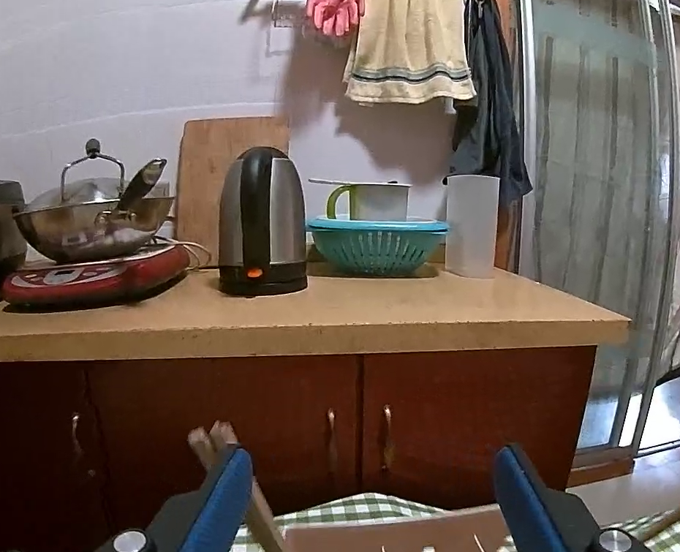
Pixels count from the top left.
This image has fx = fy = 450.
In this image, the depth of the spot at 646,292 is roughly 1403 mm.
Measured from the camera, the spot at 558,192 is 1422 mm away.
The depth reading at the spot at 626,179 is 1434 mm.
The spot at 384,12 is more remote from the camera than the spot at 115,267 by 286 mm.
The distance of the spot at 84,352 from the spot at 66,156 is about 744 mm.
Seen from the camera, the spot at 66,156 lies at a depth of 990 mm.
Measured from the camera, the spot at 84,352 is 504 mm away.
